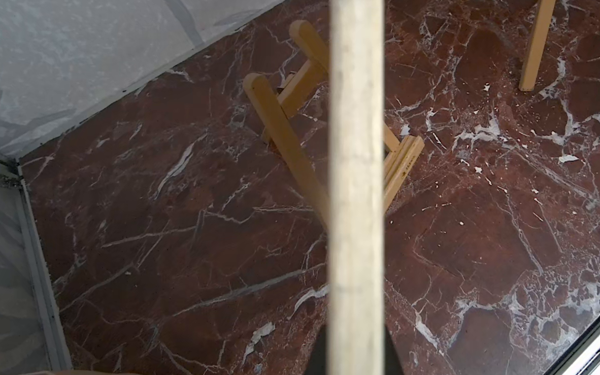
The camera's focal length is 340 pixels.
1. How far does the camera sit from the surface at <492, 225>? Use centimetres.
It's about 44.8 centimeters away.
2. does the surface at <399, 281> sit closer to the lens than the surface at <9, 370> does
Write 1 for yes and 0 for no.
1
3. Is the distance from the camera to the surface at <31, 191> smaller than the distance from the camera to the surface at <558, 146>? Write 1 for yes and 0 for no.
0
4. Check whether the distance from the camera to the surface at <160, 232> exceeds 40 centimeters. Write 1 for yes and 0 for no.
1
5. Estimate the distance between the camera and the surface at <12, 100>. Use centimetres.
The surface at <12, 100> sits about 61.5 centimeters away.
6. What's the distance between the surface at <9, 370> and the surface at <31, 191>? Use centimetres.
About 24.3 centimeters apart.
